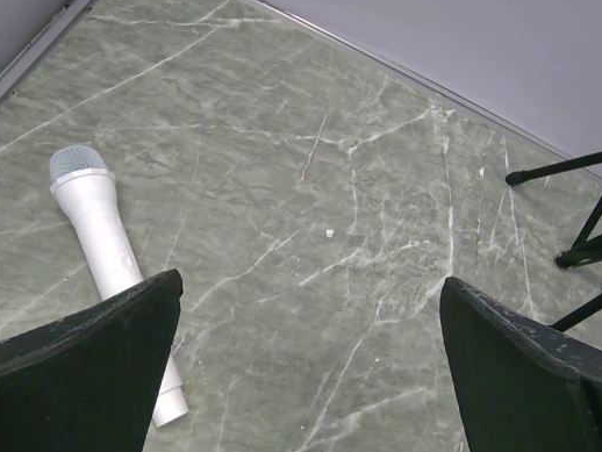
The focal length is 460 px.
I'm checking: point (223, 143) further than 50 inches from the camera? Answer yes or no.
no
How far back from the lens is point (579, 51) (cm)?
56.0 centimeters
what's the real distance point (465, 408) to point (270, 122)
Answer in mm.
436 millimeters
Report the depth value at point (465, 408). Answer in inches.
4.7 inches
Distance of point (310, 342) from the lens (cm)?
41.6 centimeters
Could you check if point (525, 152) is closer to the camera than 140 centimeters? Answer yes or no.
yes
